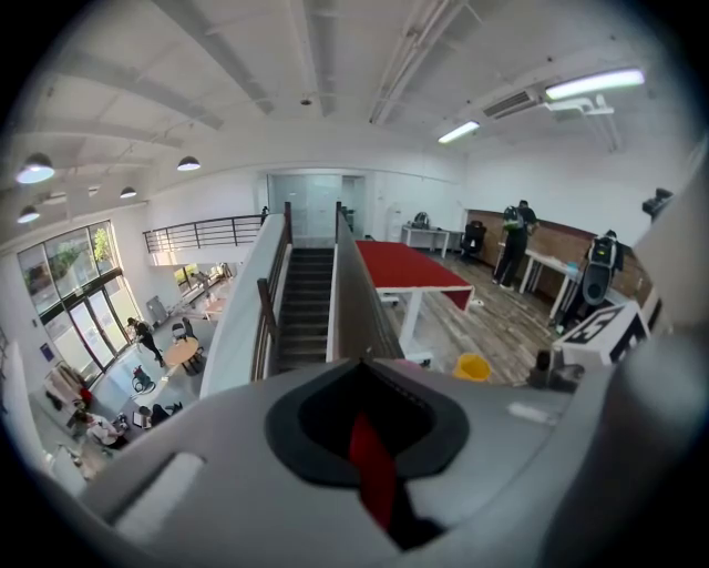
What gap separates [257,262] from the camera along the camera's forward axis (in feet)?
7.624

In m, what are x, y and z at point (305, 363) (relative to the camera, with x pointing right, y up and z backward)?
(-0.822, -1.428, -2.520)

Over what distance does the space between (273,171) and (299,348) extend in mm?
4303

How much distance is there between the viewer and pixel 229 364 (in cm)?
147.1

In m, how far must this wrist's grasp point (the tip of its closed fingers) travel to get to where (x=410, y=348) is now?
1.276

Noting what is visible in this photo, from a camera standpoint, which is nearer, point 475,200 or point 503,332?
point 503,332

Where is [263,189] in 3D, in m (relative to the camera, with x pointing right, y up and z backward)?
(-2.598, 2.499, -4.051)

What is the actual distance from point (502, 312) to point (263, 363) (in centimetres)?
330.7

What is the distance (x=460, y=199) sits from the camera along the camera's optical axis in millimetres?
3837

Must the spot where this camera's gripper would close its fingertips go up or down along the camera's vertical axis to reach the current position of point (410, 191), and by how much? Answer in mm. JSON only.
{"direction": "up", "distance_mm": 2169}

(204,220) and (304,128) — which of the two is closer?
(304,128)

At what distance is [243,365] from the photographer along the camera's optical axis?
171.6cm

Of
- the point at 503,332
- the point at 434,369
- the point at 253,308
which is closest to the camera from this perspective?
the point at 434,369

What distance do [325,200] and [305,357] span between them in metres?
4.285

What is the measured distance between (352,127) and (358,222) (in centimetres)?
294.0

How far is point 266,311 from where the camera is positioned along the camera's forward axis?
8.052 feet

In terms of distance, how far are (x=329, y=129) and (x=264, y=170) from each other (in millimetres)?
1783

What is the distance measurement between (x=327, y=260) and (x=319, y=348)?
1.959m

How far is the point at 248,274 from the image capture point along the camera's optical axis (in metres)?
2.068

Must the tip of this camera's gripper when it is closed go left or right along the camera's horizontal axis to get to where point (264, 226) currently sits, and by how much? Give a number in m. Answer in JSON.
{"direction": "left", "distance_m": 1.547}

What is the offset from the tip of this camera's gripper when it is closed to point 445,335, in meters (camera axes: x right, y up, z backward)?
(0.797, -0.463, -1.212)

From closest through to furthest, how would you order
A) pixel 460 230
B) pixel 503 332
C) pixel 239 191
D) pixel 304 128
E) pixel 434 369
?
pixel 434 369
pixel 503 332
pixel 304 128
pixel 239 191
pixel 460 230

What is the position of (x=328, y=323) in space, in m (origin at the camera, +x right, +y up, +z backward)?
(-0.489, -0.855, -3.002)

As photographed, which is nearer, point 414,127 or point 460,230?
point 414,127

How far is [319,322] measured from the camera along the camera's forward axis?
3020 millimetres

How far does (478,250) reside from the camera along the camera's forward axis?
315.6 cm

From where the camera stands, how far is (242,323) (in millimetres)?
1832
